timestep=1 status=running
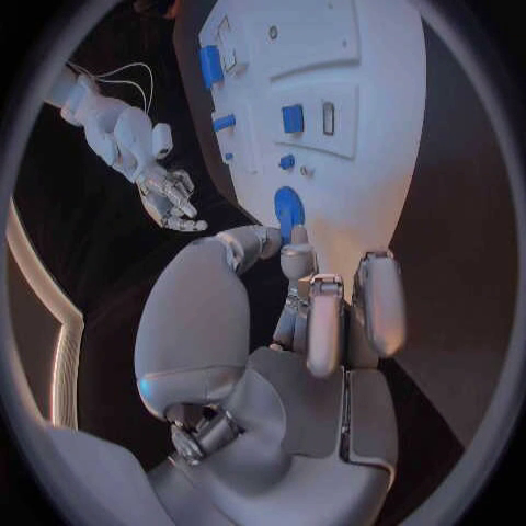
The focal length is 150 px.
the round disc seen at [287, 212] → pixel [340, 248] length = 93 mm
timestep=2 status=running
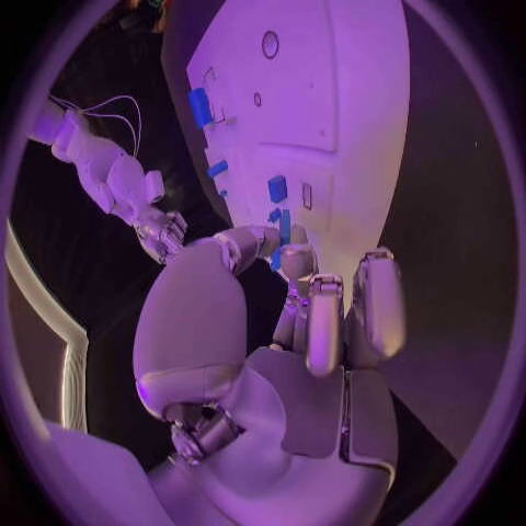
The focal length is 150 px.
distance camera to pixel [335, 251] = 162 mm
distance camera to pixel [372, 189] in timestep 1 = 114 mm
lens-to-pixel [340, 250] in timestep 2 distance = 156 mm
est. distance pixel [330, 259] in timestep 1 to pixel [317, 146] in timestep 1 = 139 mm
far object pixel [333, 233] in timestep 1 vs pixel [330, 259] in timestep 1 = Pixel [330, 259] in timestep 1
